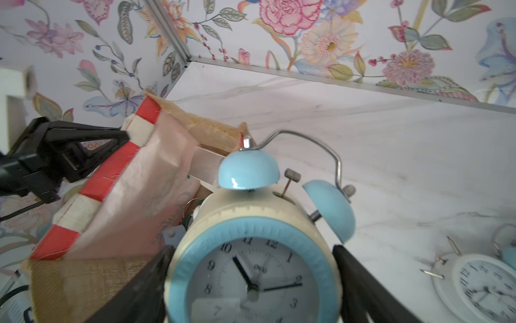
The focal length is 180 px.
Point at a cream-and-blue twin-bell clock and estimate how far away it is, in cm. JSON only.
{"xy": [253, 268], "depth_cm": 7.8}
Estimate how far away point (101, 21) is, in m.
0.501
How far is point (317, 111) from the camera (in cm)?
46.5
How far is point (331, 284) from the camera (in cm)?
7.4
